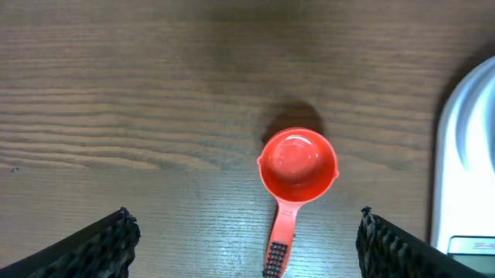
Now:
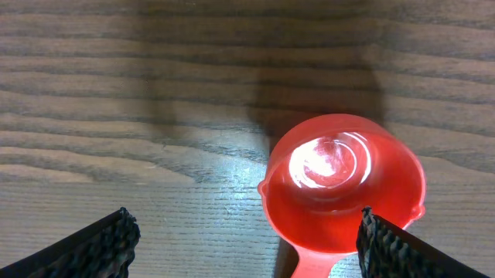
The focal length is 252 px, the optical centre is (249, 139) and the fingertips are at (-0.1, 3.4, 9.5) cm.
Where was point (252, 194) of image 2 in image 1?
[253, 177]
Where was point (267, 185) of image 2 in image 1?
[262, 160]
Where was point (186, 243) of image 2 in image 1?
[211, 211]
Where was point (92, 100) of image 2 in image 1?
[169, 121]
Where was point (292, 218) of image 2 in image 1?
[275, 185]
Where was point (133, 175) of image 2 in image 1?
[184, 165]
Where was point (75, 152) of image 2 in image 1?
[152, 150]
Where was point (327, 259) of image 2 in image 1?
[293, 206]
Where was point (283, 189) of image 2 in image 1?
[269, 167]
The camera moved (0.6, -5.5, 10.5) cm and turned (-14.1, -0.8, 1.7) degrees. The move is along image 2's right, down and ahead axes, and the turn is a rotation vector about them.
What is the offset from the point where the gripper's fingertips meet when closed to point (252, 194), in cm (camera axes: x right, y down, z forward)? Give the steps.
In image 1: (253, 177)
Lens distortion: small
Corrected for the turn = (253, 177) rotated by (14.1, 0.8, -1.7) degrees = (257, 114)
Disparity in y = 114 - 194 = -80 px
Pixels from centre = 114 - 139 = -25 px
Depth = (focal length * move down - pixels from centre * move ahead) / disparity = (252 * (-5.5) - (-25) * 10.5) / (-80) = (-1386 - (-262.5)) / (-80) = -1123.5 / (-80) = 14.0 cm
Right of the camera = (x - centre x) * depth / focal length = (252 - 249) * 14.0 / 252 = 0.2 cm
Down from the camera = (y - centre y) * depth / focal length = (194 - 139) * 14.0 / 252 = 3.1 cm
Offset = (right, down, depth) - fingertips = (0.2, 3.1, 14.0) - (-0.1, 3.4, 9.5) = (0.3, -0.3, 4.5) cm
Would the fingertips close on that exact spot? no
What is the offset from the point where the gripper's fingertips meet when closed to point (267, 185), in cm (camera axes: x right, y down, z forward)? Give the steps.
In image 1: (262, 160)
Lens distortion: small
Corrected for the turn = (262, 160) rotated by (14.1, 0.8, -1.7) degrees = (265, 97)
Disparity in y = 97 - 185 = -88 px
Pixels from centre = 97 - 139 = -42 px
Depth = (focal length * move down - pixels from centre * move ahead) / disparity = (252 * (-5.5) - (-42) * 10.5) / (-88) = (-1386 - (-441)) / (-88) = -945 / (-88) = 10.7 cm
Right of the camera = (x - centre x) * depth / focal length = (267 - 249) * 10.7 / 252 = 0.8 cm
Down from the camera = (y - centre y) * depth / focal length = (185 - 139) * 10.7 / 252 = 2.0 cm
Offset = (right, down, depth) - fingertips = (0.8, 2.0, 10.7) - (-0.1, 3.4, 9.5) = (0.9, -1.4, 1.2) cm
Would the fingertips close on that exact spot? no
